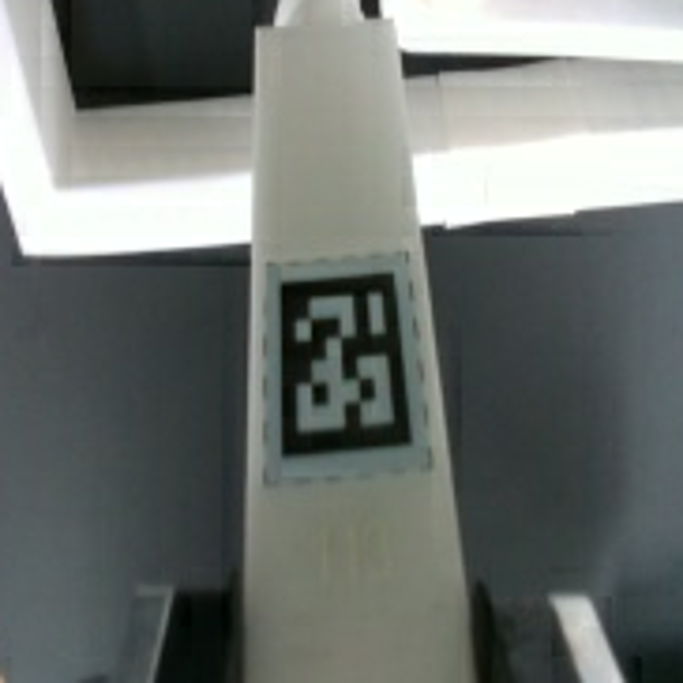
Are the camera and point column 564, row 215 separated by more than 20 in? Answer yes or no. no
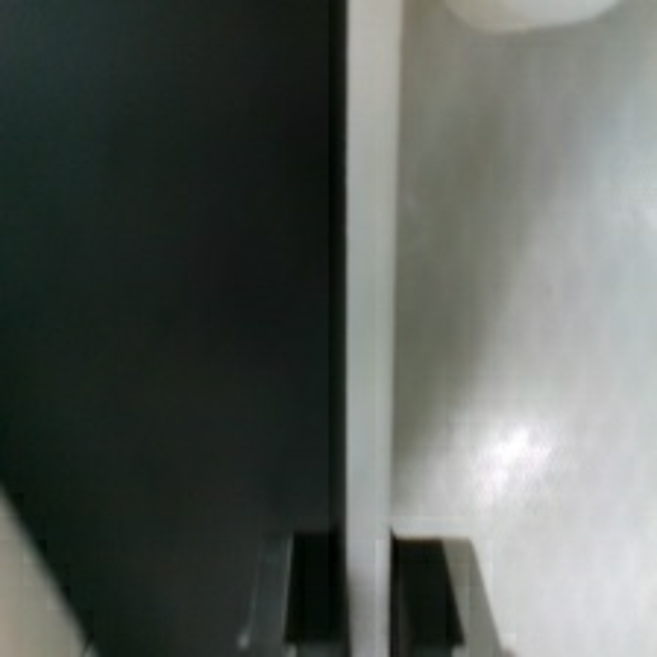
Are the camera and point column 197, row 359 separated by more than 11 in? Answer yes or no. no
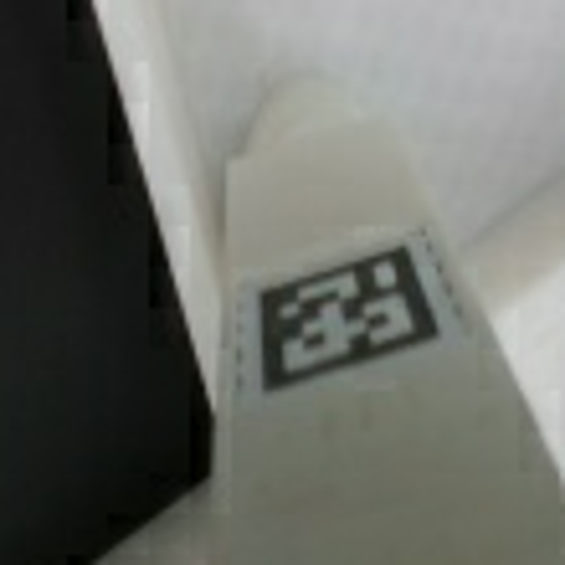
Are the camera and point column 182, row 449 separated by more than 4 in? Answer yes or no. yes
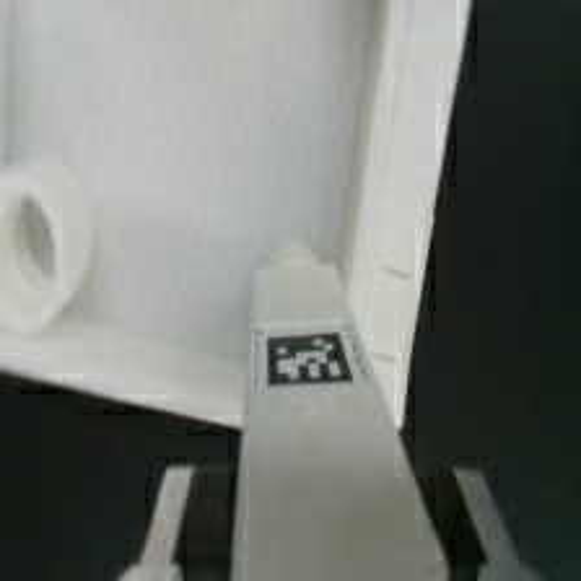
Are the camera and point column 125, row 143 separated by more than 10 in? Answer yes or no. no
